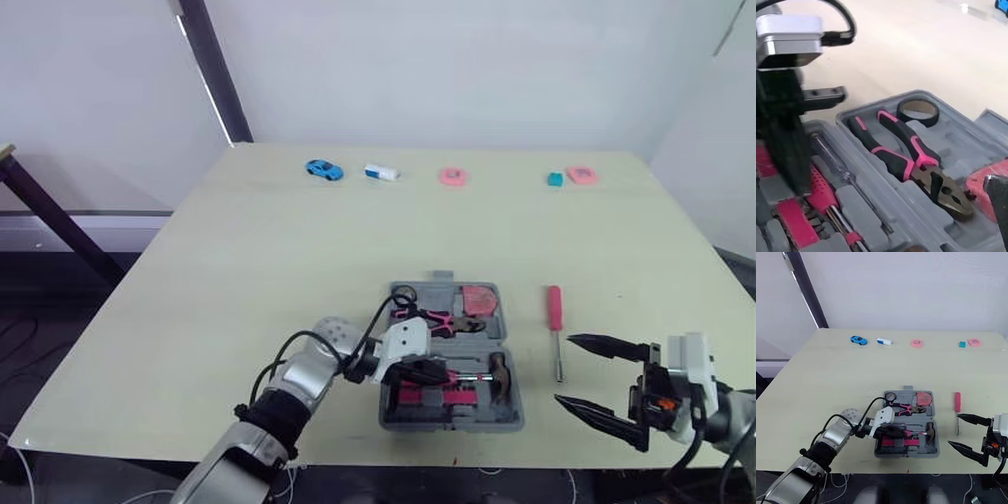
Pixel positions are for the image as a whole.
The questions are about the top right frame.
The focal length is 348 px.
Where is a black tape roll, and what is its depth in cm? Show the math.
Location: (921, 112)
Edges: (897, 106), (938, 116)
Apparent span = √((938 - 897)² + (116 - 106)²) = 42 px
Actual span ≈ 4.3 cm
Depth = focal length × actual span / apparent span = 348 × 4.3 / 42 = 35.6 cm
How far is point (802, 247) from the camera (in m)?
0.238
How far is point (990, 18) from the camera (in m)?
0.669
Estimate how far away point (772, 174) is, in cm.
29.0
